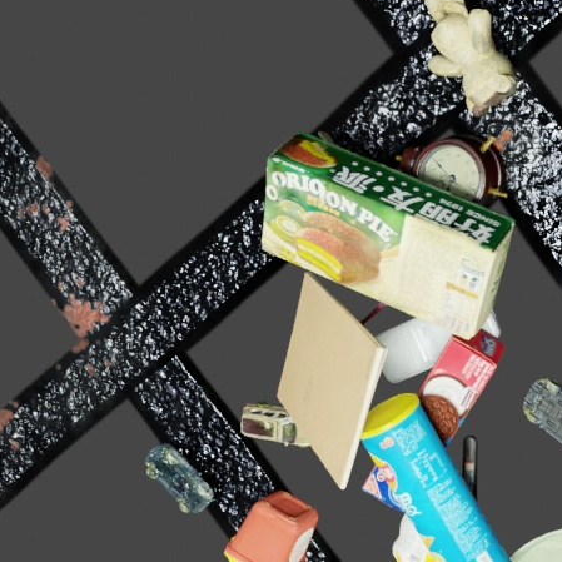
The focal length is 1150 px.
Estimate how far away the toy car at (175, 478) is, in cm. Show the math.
Edge pixels: (150, 450), (206, 508)
Physical size ~ 9.3 cm
Size in the image = sqrt((206 - 150)**2 + (508 - 450)**2) = 81 px
Depth = focal length * physical size / size in the image = 1150 * 9.3 / 81 = 132.0 cm
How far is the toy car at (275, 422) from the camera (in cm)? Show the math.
Edge pixels: (239, 428), (309, 443)
Physical size ~ 7.9 cm
Size in the image = sqrt((309 - 239)**2 + (443 - 428)**2) = 72 px
Depth = focal length * physical size / size in the image = 1150 * 7.9 / 72 = 126.2 cm
